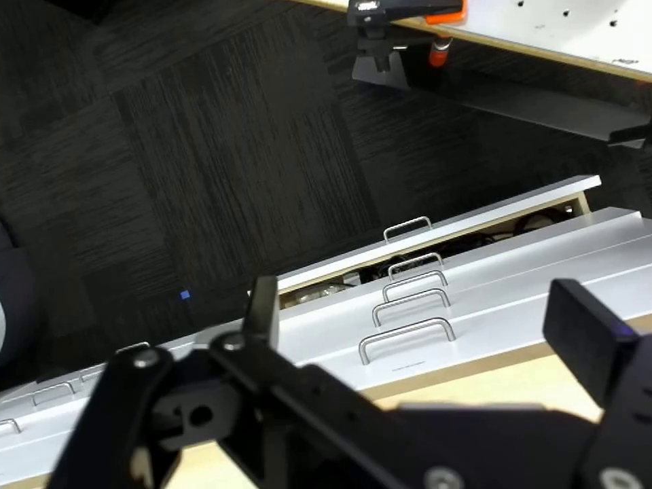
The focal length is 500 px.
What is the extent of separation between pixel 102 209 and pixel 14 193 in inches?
12.17

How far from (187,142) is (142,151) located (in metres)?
0.15

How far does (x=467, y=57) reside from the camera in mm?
1198

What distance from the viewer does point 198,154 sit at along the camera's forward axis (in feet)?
4.61

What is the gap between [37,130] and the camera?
4.952 ft

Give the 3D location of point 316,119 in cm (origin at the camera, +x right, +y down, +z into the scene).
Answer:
(-2.6, -33.1, 132.2)

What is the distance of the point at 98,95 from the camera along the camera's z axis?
1.45 meters

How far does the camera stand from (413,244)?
1.06 m

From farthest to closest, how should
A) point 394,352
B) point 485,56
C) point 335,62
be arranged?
point 335,62 → point 485,56 → point 394,352

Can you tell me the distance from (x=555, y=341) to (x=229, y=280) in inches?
52.11

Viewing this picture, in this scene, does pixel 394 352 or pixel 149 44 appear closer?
pixel 394 352

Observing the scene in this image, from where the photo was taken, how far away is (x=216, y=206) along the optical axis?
55.67 inches

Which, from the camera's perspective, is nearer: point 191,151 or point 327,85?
point 327,85

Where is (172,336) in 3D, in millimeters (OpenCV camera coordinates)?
(-463, 277, 1495)

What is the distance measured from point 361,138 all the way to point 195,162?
477mm

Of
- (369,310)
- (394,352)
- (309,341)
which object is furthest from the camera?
(369,310)

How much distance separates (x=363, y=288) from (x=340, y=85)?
1.989 feet

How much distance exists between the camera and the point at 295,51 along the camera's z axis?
131.1cm

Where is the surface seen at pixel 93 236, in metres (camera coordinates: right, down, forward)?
(-0.709, -0.024, 1.512)

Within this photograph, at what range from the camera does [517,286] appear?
0.66 meters

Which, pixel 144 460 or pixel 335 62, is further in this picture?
pixel 335 62

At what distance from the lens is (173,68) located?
1391 millimetres

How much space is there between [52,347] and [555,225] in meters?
1.50
